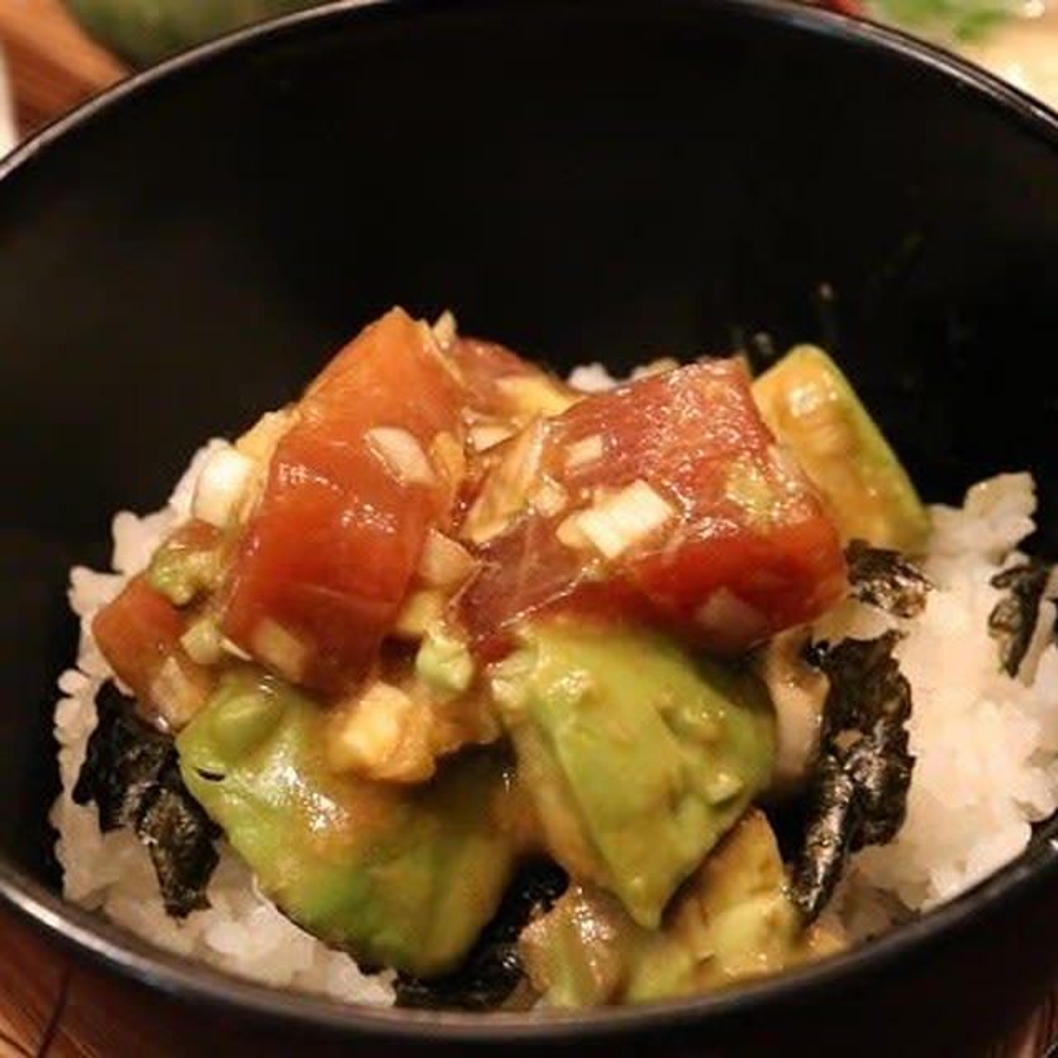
1. What width must the gripper clear to close on the green avocado chunk at x=349, y=830 (centimetres)? A rough figure will do. Number only.
2
2. depth of the nori seaweed strip at x=853, y=764
[centimetres] A rough figure will do. Number only.
27
3. length the nori seaweed strip at x=853, y=764 please
[centimetres] A rough figure will do. Number only.
3
4. Whats the length of the green avocado chunk at x=349, y=830
[centimetres] A rough figure will do. Number only.
3
